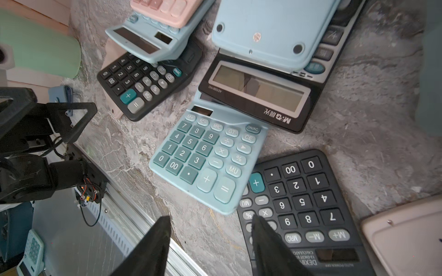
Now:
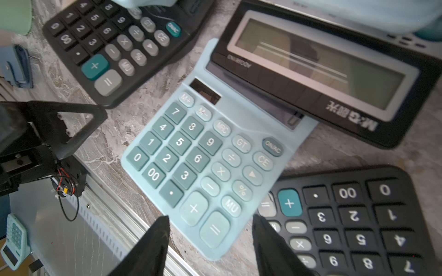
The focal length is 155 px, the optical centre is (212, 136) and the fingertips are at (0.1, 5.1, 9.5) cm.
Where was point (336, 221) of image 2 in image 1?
[286, 191]
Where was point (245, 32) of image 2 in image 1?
[218, 72]
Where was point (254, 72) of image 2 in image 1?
[223, 95]
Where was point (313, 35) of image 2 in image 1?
[255, 73]
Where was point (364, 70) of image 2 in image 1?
[283, 91]
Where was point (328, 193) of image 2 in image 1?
[279, 172]
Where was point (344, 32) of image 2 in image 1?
[271, 71]
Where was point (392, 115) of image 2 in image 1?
[298, 114]
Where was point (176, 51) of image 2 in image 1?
[179, 84]
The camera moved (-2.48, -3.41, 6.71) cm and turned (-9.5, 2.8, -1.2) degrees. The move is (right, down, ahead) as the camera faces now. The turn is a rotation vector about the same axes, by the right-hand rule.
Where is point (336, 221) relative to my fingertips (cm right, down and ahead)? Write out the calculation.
Same point in image 1: (286, 191)
Lens distortion: small
With the camera's turn undone = (286, 191) rotated by (9.5, -2.8, 1.2) degrees = (273, 164)
Shift in x = 273 - 336 = -63 px
Pixels from centre = 273 - 212 = 61 px
Depth = (focal length * move right - pixels from centre * move ahead) / shift = (155 * (-2.48) - 61 * 6.71) / (-63) = (-384.4 - 409.31) / (-63) = -793.71 / (-63) = 12.6 cm
Right of the camera: about 10.2 cm
Down from the camera: about 6.5 cm
Offset = (right, down, depth) - fingertips = (10.2, 6.5, 12.6) - (0.1, 5.1, 9.5) = (10.1, 1.4, 3.1) cm
Would the fingertips close on that exact spot? no
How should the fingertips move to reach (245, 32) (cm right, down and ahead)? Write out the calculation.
Same point in image 1: (218, 72)
Lens distortion: small
With the camera's turn undone = (218, 72) rotated by (9.5, -2.8, 1.2) degrees = (212, 40)
Shift in x = 212 - 245 = -33 px
Pixels from centre = 212 - 212 = 0 px
Depth = (focal length * move right - pixels from centre * move ahead) / shift = (155 * (-2.48) - 0 * 6.71) / (-33) = (-384.4 - 0) / (-33) = -384.4 / (-33) = 11.6 cm
Right of the camera: about 2.5 cm
Down from the camera: about -7.3 cm
Offset = (right, down, depth) - fingertips = (2.5, -7.3, 11.6) - (0.1, 5.1, 9.5) = (2.4, -12.4, 2.1) cm
Would the fingertips close on that exact spot? no
